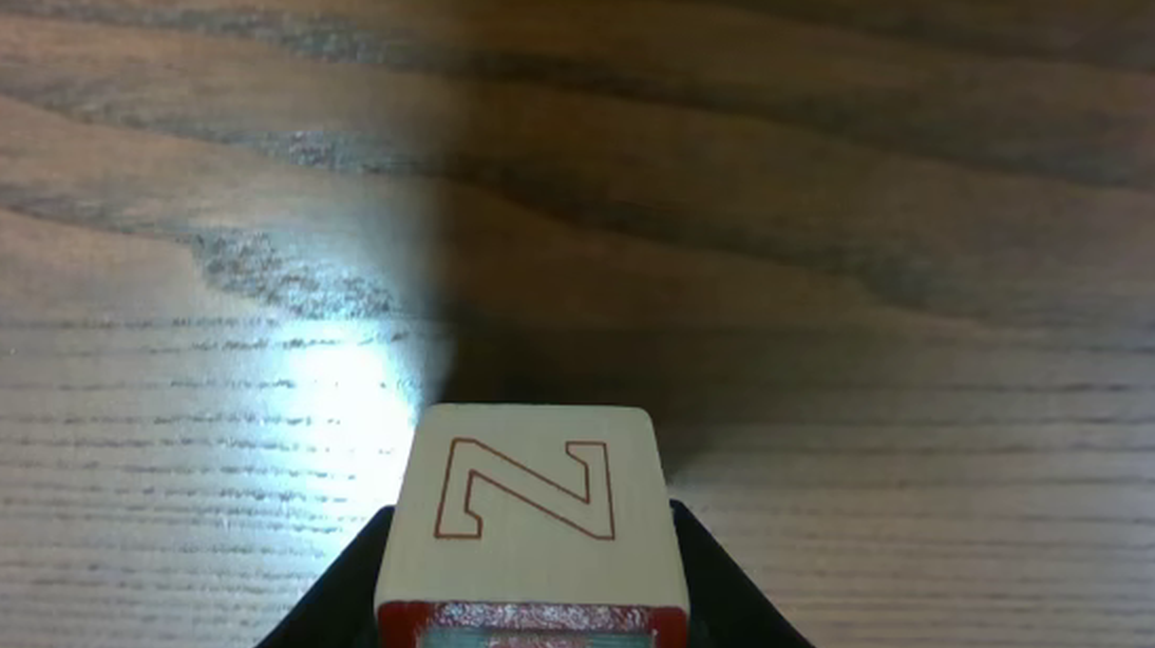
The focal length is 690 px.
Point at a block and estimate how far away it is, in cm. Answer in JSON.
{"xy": [533, 600], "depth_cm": 6.6}
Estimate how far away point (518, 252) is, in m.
0.094
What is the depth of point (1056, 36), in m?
0.082
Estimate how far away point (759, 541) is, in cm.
10.9
